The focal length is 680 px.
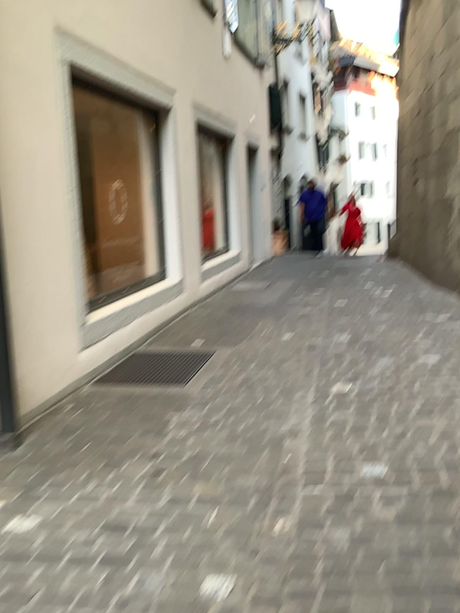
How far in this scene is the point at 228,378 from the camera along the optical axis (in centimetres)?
443

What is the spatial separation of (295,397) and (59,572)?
1977 mm

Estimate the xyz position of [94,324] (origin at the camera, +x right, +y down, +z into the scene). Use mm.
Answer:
(-965, 129, 4870)

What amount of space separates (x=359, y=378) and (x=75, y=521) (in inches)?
85.9

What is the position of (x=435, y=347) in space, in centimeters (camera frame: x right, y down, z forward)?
(146, 29, 483)

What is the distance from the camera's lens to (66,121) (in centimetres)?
432

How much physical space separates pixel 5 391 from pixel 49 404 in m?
0.57

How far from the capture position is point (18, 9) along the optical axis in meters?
3.62

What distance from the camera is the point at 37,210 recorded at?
153 inches

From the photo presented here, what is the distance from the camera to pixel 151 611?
2.02 meters

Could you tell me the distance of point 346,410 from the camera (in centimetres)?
365

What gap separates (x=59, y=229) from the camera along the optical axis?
163 inches

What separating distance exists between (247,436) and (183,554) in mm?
1074

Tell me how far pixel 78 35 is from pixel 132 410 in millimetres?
2563

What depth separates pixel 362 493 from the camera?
269 cm

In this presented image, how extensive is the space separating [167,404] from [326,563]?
1856 mm

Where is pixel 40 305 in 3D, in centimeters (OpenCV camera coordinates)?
(-108, -1, 389)

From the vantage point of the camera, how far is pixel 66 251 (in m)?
4.19
